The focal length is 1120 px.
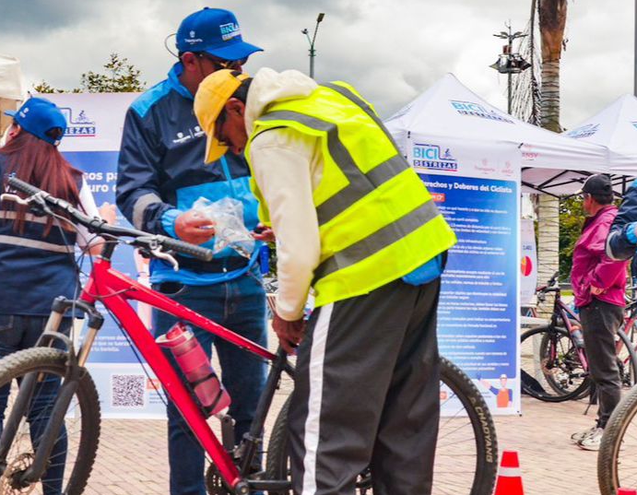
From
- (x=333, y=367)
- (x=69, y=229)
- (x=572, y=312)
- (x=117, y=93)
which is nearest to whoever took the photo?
(x=333, y=367)

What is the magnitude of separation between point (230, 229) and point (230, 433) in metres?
0.81

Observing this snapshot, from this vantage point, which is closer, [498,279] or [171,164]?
[171,164]

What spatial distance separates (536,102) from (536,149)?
7.61m

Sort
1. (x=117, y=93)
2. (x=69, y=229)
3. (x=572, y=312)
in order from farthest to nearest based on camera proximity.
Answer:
(x=572, y=312), (x=117, y=93), (x=69, y=229)

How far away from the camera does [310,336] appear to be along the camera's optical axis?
381 cm

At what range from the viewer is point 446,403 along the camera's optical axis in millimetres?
4362

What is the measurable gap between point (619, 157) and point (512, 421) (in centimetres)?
396

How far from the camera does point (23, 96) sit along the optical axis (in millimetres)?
10879

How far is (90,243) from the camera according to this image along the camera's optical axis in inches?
174

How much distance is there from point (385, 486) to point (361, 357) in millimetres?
529

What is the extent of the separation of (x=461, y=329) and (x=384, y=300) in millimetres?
6331

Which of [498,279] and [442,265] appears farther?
[498,279]

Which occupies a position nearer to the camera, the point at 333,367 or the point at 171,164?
the point at 333,367

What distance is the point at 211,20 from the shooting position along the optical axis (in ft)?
14.5

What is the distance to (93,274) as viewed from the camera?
4203mm

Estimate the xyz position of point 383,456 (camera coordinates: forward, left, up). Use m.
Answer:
(3.94, -0.23, -0.74)

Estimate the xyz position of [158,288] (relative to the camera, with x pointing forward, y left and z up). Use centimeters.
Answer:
(462, 66, -17)

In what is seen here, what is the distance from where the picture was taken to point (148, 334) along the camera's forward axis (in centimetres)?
425

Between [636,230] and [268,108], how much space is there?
8.81ft

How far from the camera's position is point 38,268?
4807mm

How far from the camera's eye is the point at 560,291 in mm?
12876

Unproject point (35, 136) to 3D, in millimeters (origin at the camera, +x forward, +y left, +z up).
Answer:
(4927, 1250, 488)
